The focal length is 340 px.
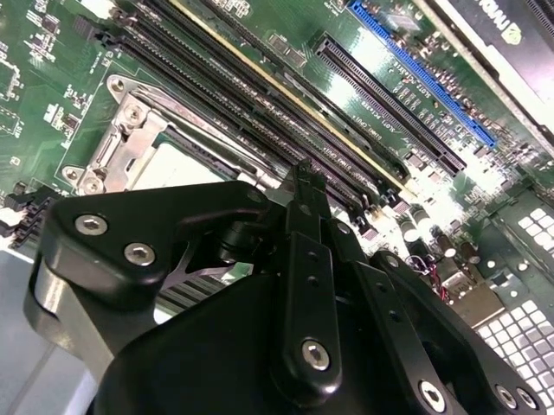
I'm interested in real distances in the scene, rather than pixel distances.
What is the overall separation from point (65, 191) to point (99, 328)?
141 millimetres

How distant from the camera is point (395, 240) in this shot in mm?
196

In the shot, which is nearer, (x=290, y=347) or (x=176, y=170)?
(x=290, y=347)

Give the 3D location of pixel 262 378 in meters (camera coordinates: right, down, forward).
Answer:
(-0.002, 0.032, 0.063)

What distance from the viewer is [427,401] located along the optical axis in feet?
0.20

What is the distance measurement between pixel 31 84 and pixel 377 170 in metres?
0.16

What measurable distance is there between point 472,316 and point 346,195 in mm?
96

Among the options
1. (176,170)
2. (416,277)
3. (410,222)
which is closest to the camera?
(416,277)

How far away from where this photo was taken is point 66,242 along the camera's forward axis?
0.07 metres

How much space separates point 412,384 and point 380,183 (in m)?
0.12

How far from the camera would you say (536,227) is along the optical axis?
0.539 ft

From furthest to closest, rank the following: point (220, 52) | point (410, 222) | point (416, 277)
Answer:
point (410, 222)
point (220, 52)
point (416, 277)

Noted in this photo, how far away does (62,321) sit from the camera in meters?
0.07

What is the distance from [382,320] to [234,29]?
120 millimetres

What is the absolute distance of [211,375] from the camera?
60mm

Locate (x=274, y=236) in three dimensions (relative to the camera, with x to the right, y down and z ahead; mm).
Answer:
(0, 10, 113)

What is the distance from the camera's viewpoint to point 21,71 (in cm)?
14.8

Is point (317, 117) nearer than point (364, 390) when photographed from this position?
No

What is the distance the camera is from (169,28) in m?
0.14

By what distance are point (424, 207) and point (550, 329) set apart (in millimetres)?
77

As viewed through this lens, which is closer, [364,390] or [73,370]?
[364,390]

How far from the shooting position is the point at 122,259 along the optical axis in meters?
0.07

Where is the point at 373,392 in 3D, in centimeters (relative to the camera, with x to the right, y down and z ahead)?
(2.0, 3.8, 7.0)
